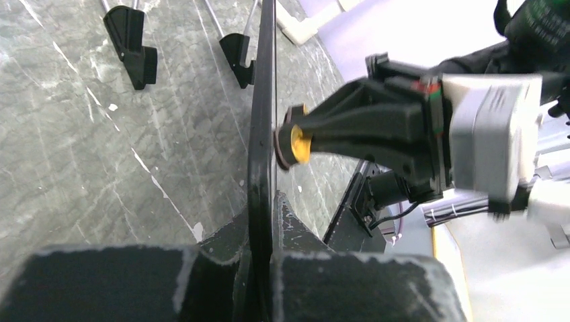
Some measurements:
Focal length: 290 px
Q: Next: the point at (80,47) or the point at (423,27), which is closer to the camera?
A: the point at (80,47)
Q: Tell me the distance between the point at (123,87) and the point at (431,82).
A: 24.3 cm
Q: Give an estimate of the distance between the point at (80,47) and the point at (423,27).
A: 67.6 cm
